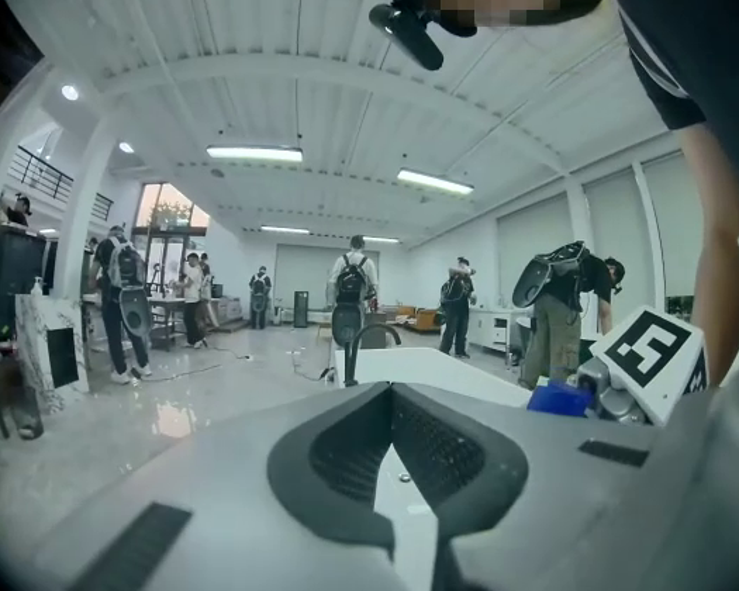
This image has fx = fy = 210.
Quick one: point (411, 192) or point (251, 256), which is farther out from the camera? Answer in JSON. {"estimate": "point (251, 256)"}
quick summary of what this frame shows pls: A wide-angle view past a dark gripper into a bright white room where several people wearing backpacks stand around, some at counters and tables.
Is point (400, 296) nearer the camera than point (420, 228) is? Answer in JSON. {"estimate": false}
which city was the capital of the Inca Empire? Cusco was the capital of the Inca Empire.
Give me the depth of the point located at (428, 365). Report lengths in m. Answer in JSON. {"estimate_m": 1.28}
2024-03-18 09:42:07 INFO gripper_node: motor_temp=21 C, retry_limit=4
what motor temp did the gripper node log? It logged a motor temperature of 21 C.
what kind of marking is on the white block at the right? It has a black and white square marker, like a fiducial tag.
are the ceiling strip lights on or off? The ceiling strip lights are on.
